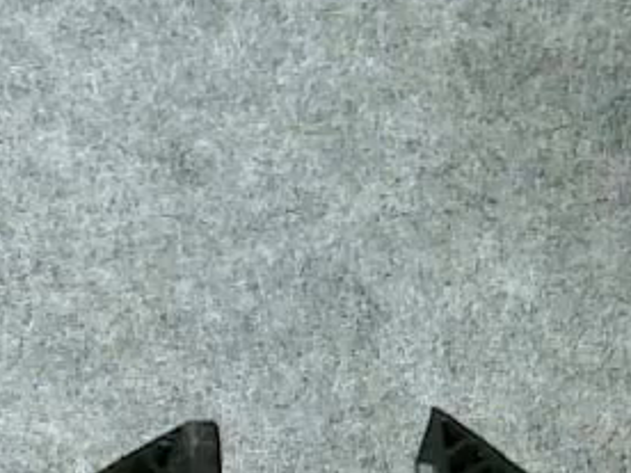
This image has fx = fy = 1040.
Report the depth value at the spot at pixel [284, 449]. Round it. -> 0.23 meters or so.
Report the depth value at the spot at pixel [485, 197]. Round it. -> 0.23 meters or so.
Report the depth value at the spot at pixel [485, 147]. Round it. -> 0.23 meters or so.
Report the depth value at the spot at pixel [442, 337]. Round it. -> 0.23 meters or so.
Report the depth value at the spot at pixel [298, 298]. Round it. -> 0.23 meters or so.
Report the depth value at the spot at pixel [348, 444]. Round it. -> 0.23 meters or so.
